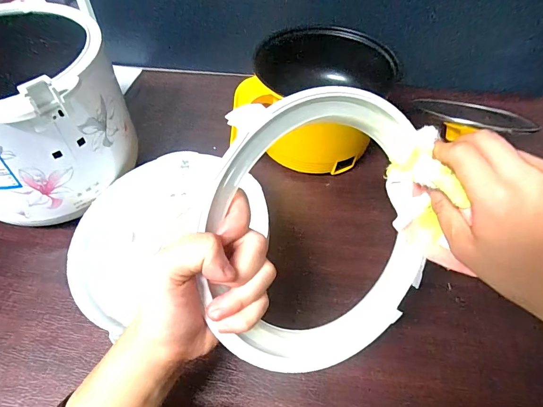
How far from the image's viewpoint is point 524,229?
0.689 feet

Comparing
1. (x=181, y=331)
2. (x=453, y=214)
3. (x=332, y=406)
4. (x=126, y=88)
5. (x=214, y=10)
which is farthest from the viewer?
(x=214, y=10)

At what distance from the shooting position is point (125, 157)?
0.41 meters

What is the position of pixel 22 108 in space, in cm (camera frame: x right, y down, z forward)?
(-20.3, -7.8, 26.8)

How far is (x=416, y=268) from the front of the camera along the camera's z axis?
0.30m

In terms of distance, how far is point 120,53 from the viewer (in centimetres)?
60.5

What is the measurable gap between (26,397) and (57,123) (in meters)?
0.25

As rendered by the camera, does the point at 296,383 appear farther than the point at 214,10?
No

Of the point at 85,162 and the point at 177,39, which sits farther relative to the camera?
the point at 177,39

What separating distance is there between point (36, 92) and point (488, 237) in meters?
0.34

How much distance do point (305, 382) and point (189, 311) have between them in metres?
0.18

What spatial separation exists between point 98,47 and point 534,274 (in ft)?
1.31

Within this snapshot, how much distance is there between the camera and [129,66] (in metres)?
0.63

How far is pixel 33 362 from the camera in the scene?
31.7 cm

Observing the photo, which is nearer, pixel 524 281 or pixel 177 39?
pixel 524 281

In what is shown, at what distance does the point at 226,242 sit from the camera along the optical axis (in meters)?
0.21

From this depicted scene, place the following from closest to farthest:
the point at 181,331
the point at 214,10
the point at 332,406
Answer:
the point at 181,331 < the point at 332,406 < the point at 214,10

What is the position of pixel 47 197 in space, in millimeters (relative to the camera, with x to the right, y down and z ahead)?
(-236, -6, 348)

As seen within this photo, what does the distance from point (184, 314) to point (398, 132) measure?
7.85 inches

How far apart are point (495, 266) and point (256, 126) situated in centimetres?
17.5

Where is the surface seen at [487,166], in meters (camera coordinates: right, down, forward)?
(0.132, -0.022, 0.222)

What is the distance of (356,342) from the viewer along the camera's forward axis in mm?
285

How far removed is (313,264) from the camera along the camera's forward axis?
402 millimetres
